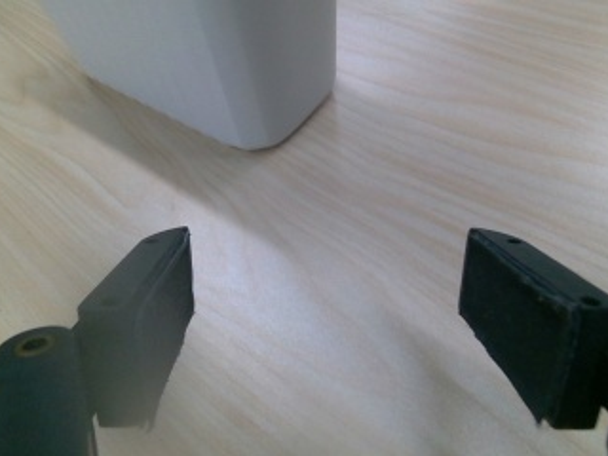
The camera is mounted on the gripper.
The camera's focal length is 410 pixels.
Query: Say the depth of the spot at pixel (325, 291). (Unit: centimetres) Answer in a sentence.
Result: In this image, the depth of the spot at pixel (325, 291) is roughly 14.6 centimetres.
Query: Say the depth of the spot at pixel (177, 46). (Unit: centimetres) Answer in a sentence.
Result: In this image, the depth of the spot at pixel (177, 46) is roughly 14.6 centimetres.
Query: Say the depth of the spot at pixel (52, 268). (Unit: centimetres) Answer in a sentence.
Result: In this image, the depth of the spot at pixel (52, 268) is roughly 16.2 centimetres.
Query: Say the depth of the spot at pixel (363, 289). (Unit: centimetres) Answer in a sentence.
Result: In this image, the depth of the spot at pixel (363, 289) is roughly 14.5 centimetres.
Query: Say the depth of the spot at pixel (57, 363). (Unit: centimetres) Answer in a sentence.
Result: In this image, the depth of the spot at pixel (57, 363) is roughly 5.6 centimetres.
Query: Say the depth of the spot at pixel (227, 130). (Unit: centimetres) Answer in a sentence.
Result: In this image, the depth of the spot at pixel (227, 130) is roughly 17.5 centimetres.
